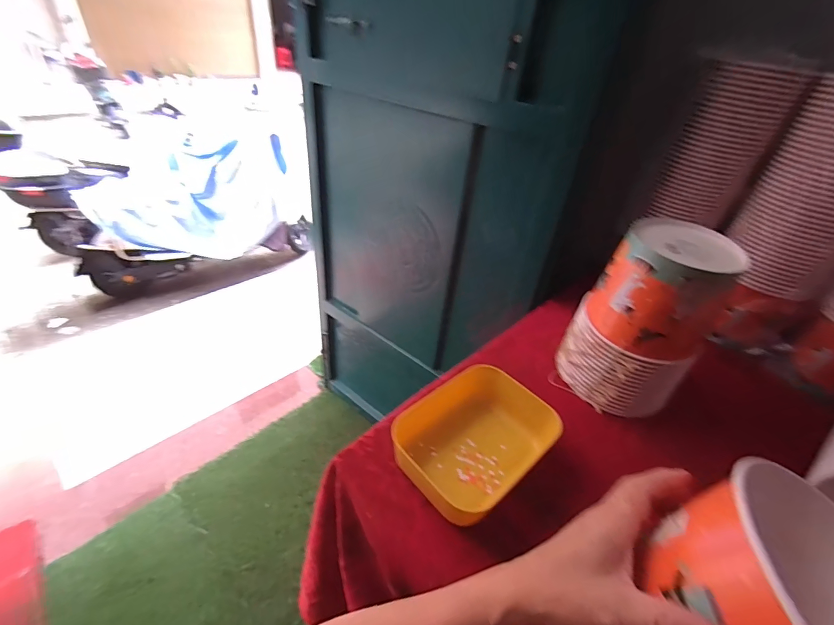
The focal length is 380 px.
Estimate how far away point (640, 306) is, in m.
0.46
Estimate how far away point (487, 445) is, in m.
0.45
